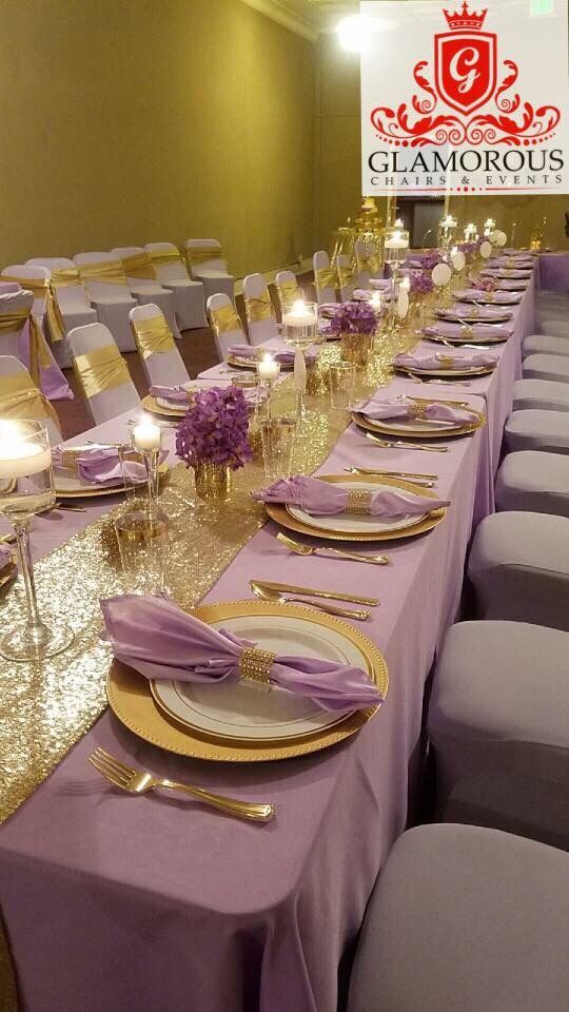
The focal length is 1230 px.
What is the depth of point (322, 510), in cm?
200.2
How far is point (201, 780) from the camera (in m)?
1.335
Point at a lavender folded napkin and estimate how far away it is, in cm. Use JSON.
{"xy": [219, 654], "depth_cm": 146.8}
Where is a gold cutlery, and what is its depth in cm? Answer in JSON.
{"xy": [152, 782], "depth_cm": 132.3}
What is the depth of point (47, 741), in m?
1.400
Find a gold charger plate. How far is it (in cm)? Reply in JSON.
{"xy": [235, 751], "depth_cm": 134.3}
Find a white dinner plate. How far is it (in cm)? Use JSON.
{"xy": [259, 700], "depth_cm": 143.7}
